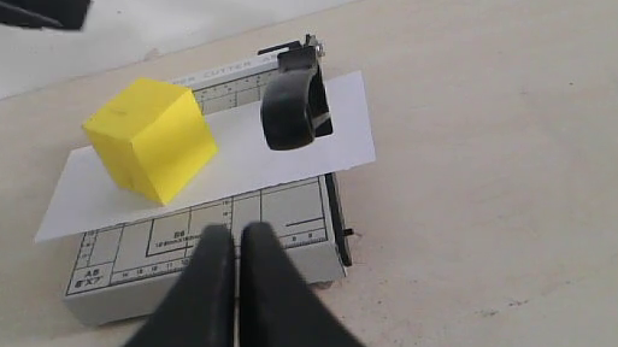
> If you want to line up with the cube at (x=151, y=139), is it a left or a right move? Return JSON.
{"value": "left"}
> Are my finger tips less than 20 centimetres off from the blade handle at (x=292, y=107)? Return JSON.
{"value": true}
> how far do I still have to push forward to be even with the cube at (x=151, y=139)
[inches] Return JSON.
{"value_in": 10.3}
